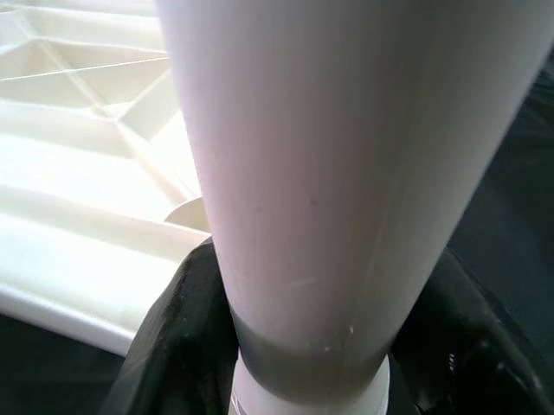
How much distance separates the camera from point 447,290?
61 millimetres

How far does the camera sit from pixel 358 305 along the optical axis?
54 mm

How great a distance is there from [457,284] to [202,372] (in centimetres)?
4.6

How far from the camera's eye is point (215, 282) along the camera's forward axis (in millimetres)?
64

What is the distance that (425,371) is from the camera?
62 mm

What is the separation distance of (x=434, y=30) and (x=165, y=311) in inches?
2.22

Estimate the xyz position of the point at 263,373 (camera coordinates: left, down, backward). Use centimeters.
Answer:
(0.3, 3.4, -7.0)

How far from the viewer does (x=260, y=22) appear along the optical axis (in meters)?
0.039

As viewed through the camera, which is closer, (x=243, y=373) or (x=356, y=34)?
(x=356, y=34)

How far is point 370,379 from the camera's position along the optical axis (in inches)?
2.84

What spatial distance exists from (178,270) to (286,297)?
0.087ft

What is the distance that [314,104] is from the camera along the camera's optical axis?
43 mm

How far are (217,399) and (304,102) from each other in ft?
0.166

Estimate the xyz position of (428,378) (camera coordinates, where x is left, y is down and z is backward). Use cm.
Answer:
(-2.7, 3.1, -6.1)

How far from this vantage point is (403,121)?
0.044 meters

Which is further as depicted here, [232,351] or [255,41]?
[232,351]

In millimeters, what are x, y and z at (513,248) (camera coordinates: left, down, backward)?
(-133, 25, -196)

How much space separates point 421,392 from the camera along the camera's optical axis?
6.2 centimetres
